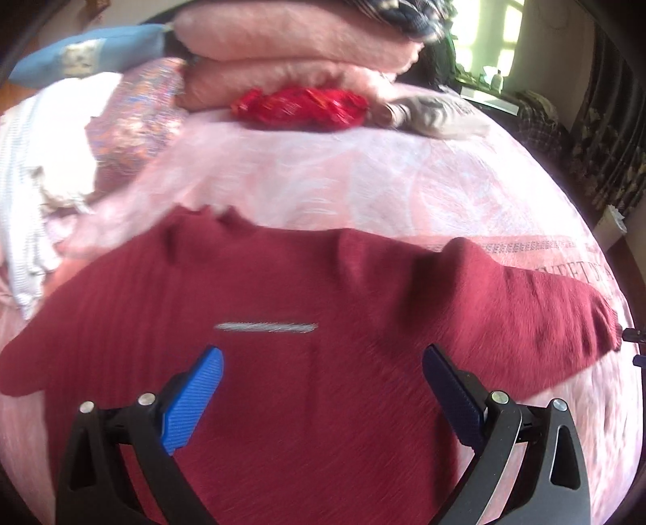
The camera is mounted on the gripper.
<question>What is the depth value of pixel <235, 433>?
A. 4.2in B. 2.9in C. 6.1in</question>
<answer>C</answer>
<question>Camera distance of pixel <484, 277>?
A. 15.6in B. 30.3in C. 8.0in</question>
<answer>C</answer>
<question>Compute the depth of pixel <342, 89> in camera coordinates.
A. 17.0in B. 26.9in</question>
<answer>A</answer>
